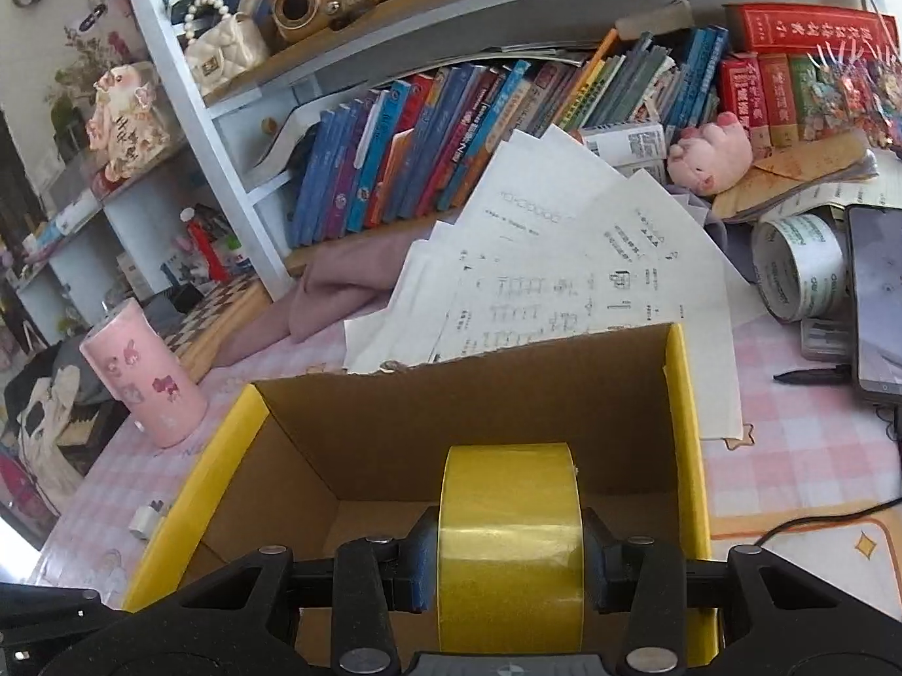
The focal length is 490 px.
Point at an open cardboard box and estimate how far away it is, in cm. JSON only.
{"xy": [459, 425], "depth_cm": 25.4}
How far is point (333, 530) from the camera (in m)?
0.319
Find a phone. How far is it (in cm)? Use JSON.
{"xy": [897, 307], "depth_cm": 25.5}
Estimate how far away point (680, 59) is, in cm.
42.9
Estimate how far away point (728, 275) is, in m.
0.400
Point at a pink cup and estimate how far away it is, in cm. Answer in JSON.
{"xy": [144, 373], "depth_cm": 42.0}
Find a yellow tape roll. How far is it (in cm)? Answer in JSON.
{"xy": [511, 550], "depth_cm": 11.4}
